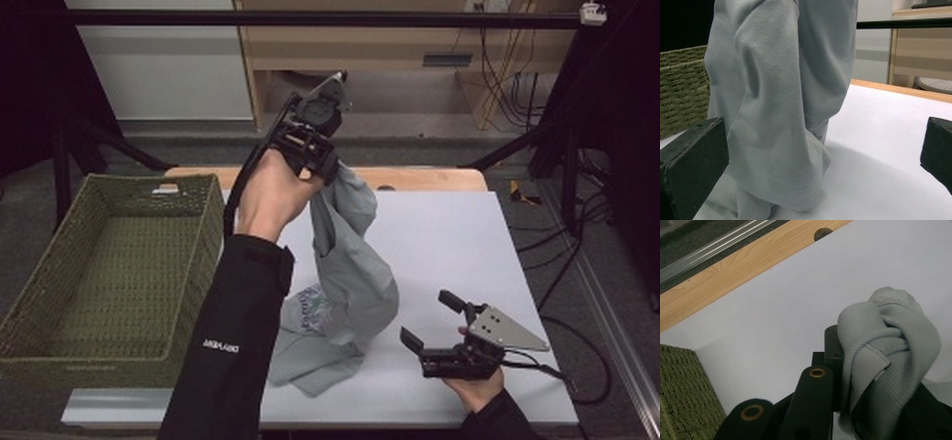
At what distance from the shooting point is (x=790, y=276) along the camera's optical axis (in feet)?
1.376

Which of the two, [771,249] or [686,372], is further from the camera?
[771,249]

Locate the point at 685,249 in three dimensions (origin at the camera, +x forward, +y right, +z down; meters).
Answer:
(1.181, -0.685, -0.455)

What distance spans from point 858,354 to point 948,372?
366mm

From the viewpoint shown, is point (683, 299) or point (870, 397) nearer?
point (870, 397)

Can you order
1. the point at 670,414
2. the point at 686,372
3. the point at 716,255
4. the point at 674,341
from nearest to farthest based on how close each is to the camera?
1. the point at 670,414
2. the point at 686,372
3. the point at 674,341
4. the point at 716,255

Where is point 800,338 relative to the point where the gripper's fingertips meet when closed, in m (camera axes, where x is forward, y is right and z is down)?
(0.280, -0.030, 0.010)

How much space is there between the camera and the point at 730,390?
1.275 ft

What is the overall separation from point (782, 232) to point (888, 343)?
46.7cm

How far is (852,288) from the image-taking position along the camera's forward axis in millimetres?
397

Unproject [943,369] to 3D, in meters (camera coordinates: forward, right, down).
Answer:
(0.341, 0.253, 0.073)

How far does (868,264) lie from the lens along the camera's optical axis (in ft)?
1.323

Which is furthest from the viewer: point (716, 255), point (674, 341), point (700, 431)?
point (716, 255)

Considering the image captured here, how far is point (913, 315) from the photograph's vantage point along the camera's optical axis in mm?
78

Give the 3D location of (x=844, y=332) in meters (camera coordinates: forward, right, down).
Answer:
(0.086, 0.017, 0.001)

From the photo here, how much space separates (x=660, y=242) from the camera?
3.966 ft

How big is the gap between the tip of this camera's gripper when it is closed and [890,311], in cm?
3.5

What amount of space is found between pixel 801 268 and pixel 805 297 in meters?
0.066

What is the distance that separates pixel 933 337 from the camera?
2.71 inches

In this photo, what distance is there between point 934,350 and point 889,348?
0.016 m

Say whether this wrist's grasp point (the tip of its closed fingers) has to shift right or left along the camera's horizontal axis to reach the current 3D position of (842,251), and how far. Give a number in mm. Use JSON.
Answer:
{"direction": "right", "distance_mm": 59}

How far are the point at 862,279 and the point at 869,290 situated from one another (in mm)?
28

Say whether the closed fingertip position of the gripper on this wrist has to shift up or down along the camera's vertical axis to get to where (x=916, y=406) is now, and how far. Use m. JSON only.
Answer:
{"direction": "down", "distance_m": 0.017}

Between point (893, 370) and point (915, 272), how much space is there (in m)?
0.399

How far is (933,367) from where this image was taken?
34.4 centimetres

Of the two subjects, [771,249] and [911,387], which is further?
[771,249]

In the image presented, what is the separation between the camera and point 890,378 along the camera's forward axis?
0.064m
